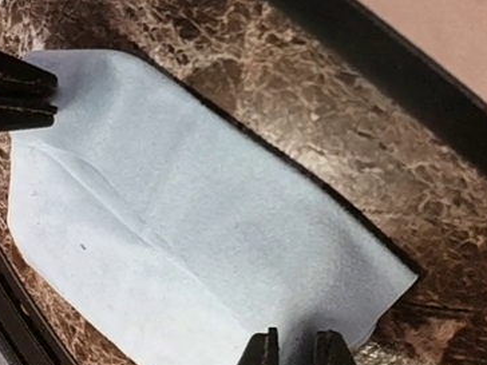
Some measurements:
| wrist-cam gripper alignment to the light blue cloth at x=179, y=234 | 3.3 cm to the left, 0.4 cm up |
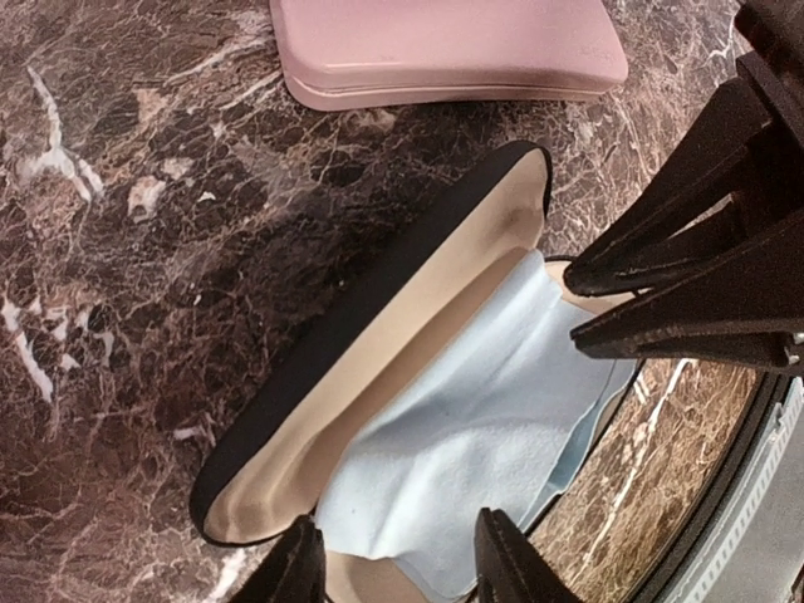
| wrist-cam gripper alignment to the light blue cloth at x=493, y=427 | 2.8 cm to the right, 0.2 cm up |
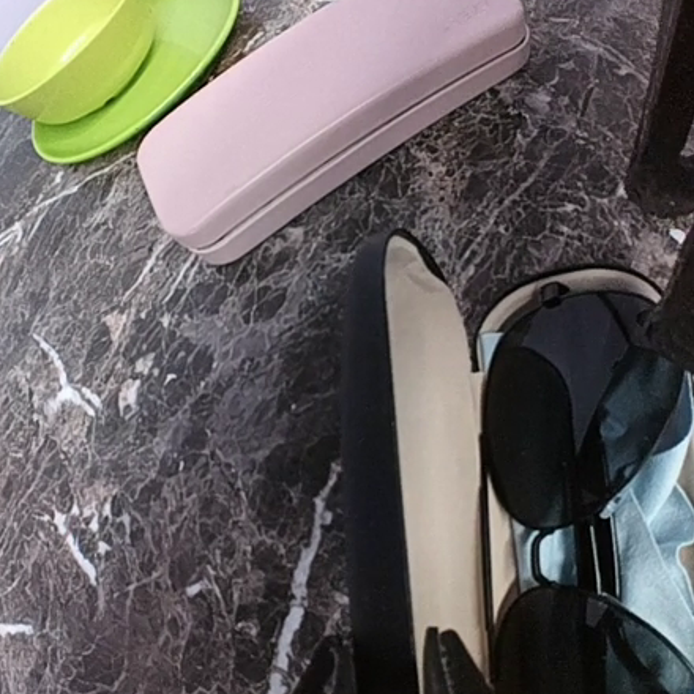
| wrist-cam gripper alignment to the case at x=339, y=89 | 1.7 cm to the left, 10.6 cm up |
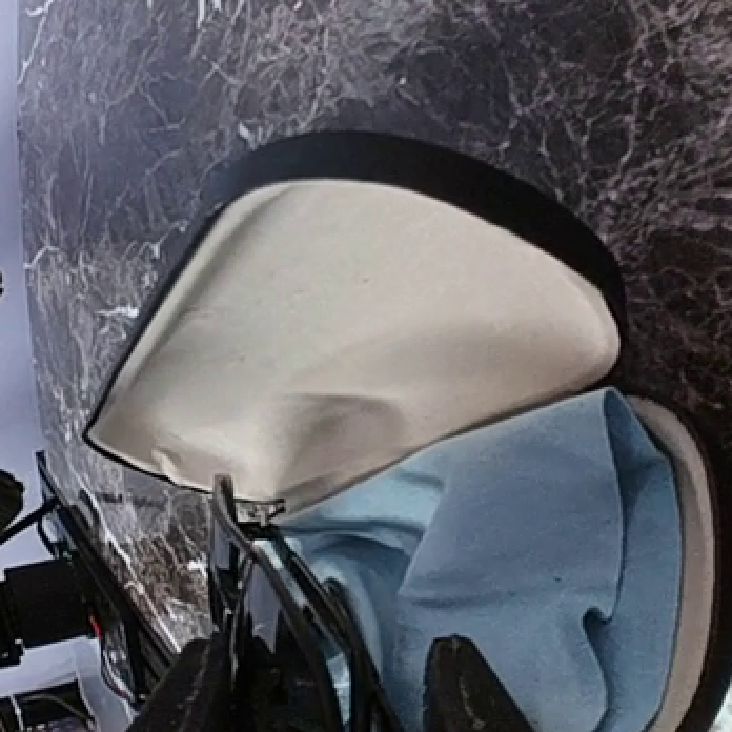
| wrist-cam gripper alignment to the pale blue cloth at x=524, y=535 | 2.7 cm to the right, 1.8 cm up |
